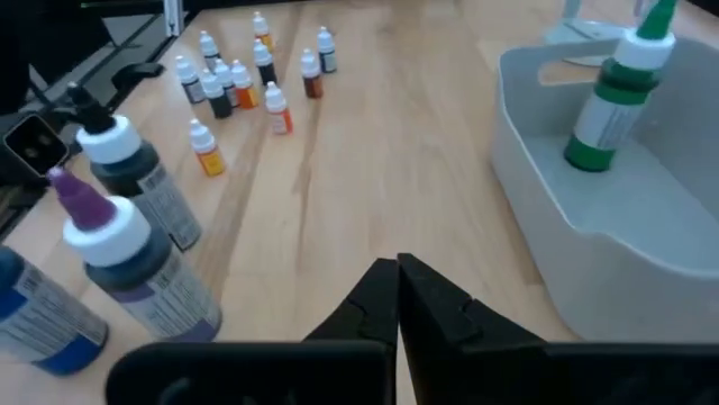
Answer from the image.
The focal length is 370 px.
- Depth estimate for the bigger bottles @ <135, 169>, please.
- Looks like 206 millimeters.
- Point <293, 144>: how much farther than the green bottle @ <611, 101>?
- I'd say 102 millimeters.
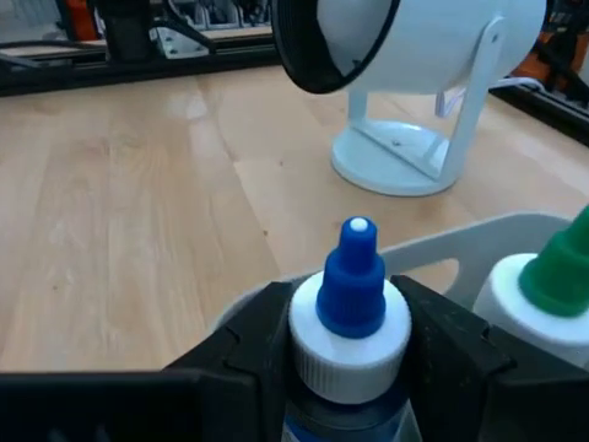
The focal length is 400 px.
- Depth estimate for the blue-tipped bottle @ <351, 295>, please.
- Looks like 77 millimeters.
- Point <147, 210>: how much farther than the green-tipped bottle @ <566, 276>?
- I'd say 196 millimeters.
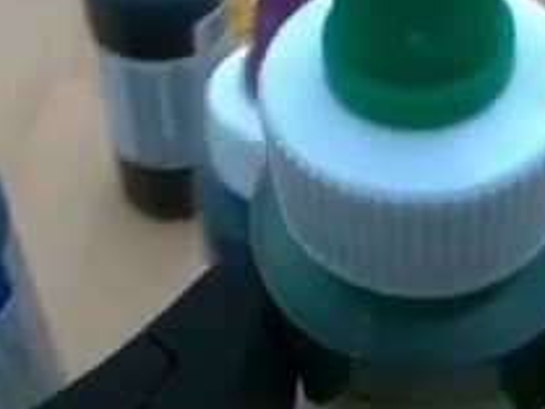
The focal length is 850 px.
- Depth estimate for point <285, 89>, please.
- Looks like 74 millimeters.
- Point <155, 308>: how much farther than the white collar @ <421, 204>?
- I'd say 160 millimeters.
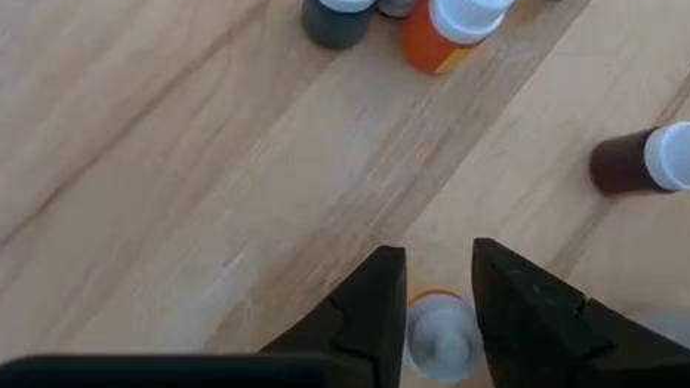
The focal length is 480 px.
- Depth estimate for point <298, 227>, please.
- Looks like 130 millimeters.
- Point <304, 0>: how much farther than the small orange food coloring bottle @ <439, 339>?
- I'd say 25 millimeters.
